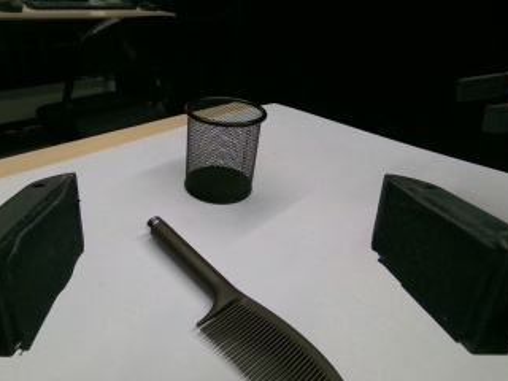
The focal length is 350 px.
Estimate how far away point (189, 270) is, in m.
0.287
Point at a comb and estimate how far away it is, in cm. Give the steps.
Position in the image: (267, 337)
Edge pixels: (210, 342), (248, 297)
Apparent size = sqrt((248 - 210)**2 + (342 - 297)**2) = 59 px
Real size ~ 4.3 cm
Depth = focal length * real size / apparent size = 350 * 4.3 / 59 = 25.5 cm
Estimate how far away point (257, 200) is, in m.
0.408
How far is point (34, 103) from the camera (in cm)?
162.5
